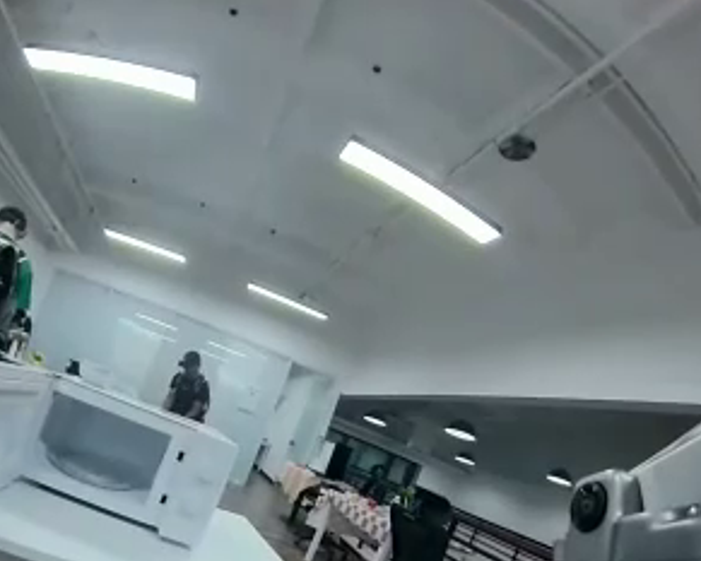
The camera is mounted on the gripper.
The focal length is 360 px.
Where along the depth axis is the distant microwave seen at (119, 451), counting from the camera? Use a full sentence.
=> The depth of the distant microwave seen at (119, 451) is 0.73 metres.
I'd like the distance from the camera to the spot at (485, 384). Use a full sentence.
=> The camera is separated from the spot at (485, 384) by 3.97 metres.
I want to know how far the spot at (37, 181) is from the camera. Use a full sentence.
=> Along the camera's viewing axis, the spot at (37, 181) is 3.61 metres out.
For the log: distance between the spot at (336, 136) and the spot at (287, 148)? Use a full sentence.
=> A straight line from the spot at (336, 136) to the spot at (287, 148) would be 0.56 metres long.
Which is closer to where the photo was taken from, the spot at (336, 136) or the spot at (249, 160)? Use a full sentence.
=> Between the spot at (336, 136) and the spot at (249, 160), the lens is nearest to the spot at (336, 136).
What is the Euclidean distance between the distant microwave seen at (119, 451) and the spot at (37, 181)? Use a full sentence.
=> A string stretched from the distant microwave seen at (119, 451) to the spot at (37, 181) would measure 4.67 metres.
